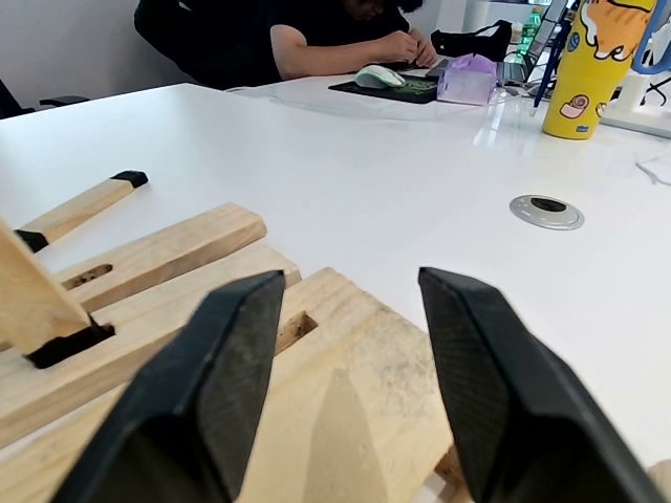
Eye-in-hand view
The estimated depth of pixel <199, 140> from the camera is 0.42 m.
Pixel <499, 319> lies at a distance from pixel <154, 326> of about 0.16 m.
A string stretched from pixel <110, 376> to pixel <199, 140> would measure 0.36 m.
